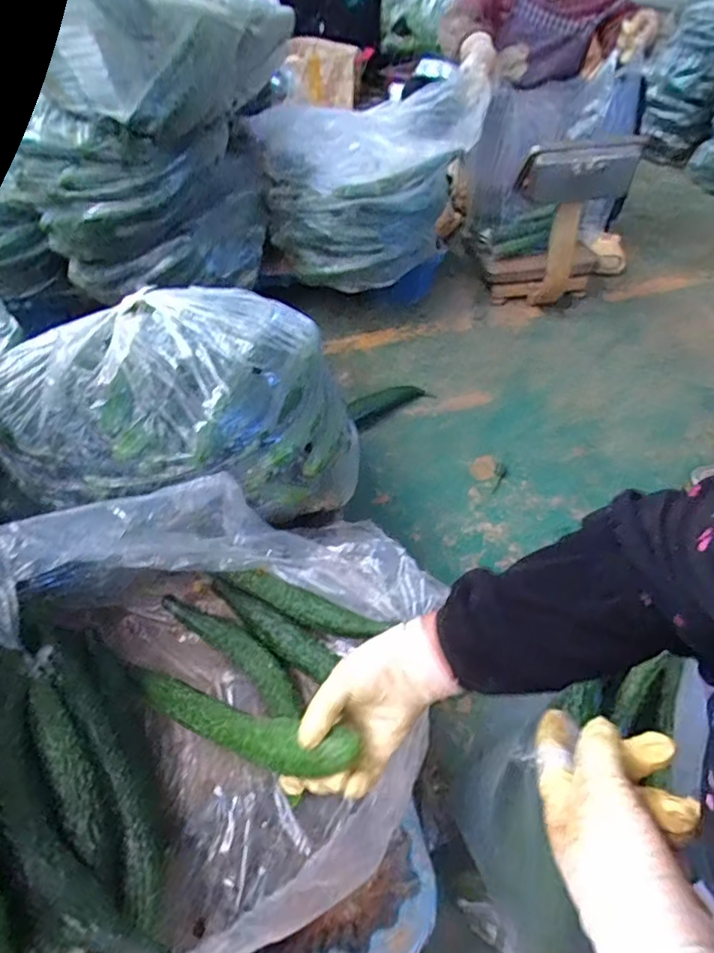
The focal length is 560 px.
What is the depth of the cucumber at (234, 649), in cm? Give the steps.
Edges: (171, 595), (290, 718)
Actual size ≈ 19.7 cm
Apparent size = √((290 - 171)² + (718 - 595)²) = 171 px
Depth = focal length × actual size / apparent size = 560 × 19.7 / 171 = 64.5 cm
